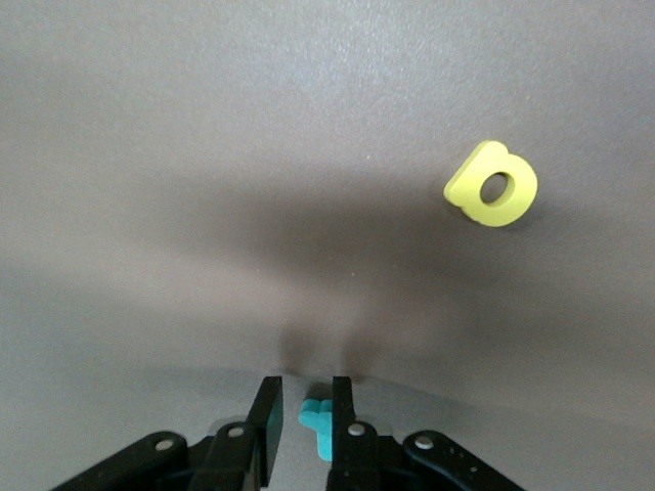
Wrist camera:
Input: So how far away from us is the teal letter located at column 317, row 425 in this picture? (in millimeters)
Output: 153
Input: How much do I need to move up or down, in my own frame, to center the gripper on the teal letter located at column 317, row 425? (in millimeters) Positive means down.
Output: +5
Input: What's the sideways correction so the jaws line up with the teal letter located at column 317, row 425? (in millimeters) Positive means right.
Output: +5
